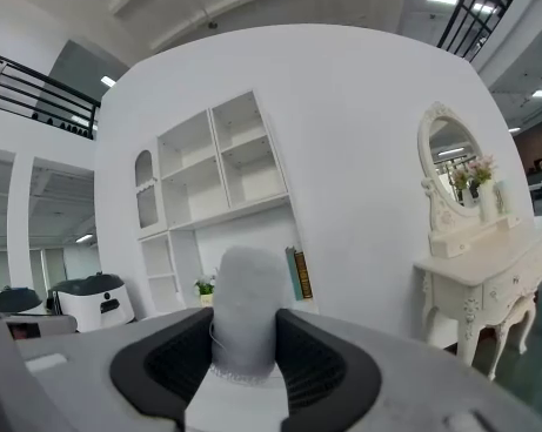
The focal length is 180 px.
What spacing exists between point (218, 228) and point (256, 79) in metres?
1.080

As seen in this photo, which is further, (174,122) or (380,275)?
(174,122)

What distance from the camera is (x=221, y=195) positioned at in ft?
3.625

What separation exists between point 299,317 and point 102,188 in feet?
7.492

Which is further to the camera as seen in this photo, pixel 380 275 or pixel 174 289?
pixel 174 289

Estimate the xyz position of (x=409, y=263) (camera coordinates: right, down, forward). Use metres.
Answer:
(0.777, 0.253, 0.855)

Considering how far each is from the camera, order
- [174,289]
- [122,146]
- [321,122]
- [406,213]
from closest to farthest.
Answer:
[406,213] → [321,122] → [174,289] → [122,146]

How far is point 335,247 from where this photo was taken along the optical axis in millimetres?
937

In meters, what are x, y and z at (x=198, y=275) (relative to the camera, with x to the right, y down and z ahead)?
(-0.465, 0.384, 1.047)

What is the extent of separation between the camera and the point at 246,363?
0.089 m

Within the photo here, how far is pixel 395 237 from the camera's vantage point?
88.0 centimetres

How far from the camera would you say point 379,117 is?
36.55 inches

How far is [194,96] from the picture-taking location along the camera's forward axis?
3.884 ft

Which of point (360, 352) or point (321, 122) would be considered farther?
point (321, 122)

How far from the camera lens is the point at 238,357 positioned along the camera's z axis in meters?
0.089

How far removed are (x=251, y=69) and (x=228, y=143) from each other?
25.73 inches

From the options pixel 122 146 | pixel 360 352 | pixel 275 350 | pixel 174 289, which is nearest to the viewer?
pixel 360 352

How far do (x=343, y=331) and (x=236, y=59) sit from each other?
67.01 inches

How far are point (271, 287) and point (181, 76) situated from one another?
6.217ft

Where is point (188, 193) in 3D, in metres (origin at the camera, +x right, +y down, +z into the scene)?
(-0.572, -0.165, 1.158)

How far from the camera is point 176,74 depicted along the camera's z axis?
49.80 inches

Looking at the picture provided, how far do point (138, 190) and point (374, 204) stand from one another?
4.655 feet

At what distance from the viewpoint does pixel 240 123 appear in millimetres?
1105
